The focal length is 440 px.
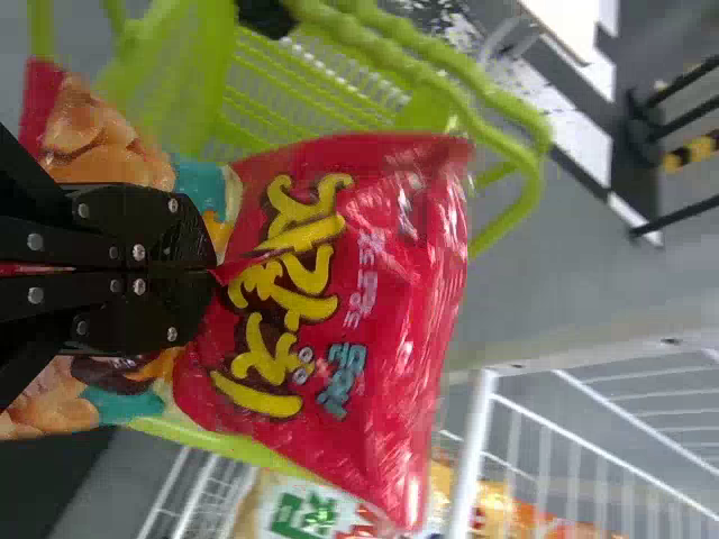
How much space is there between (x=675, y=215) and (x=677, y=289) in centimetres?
40.7

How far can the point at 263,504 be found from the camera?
385 millimetres

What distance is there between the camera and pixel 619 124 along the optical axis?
2.51 meters

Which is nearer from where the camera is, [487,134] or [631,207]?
[487,134]

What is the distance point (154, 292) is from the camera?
13.2cm

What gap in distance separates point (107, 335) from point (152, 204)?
0.04 metres

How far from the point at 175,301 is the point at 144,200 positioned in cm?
3.3

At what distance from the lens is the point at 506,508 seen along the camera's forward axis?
0.39 metres

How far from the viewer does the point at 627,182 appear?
2372 mm

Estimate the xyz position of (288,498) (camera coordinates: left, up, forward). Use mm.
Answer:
(66, -202, 383)

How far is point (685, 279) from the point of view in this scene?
231.7cm

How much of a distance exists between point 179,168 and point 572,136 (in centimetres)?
248.8

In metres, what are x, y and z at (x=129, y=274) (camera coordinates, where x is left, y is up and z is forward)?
(0.065, -0.002, 0.123)

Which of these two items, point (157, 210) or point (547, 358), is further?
point (547, 358)

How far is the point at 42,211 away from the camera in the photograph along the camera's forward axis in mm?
101

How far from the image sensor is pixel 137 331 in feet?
0.41

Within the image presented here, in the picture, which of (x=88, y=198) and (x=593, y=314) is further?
(x=593, y=314)
